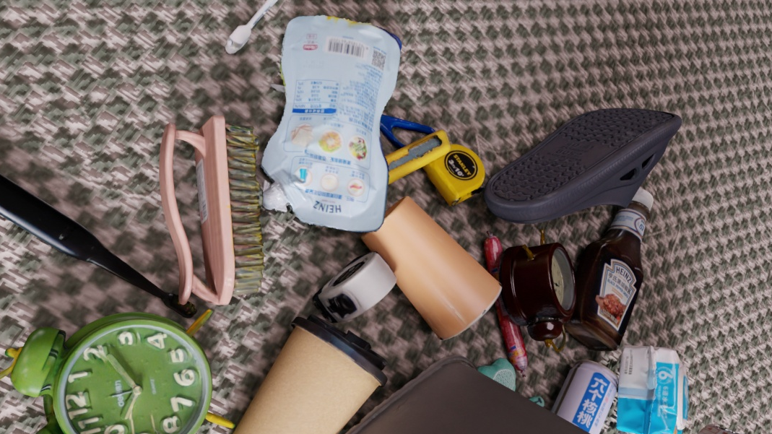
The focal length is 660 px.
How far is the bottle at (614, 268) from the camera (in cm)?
75.2
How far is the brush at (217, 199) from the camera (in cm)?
52.6
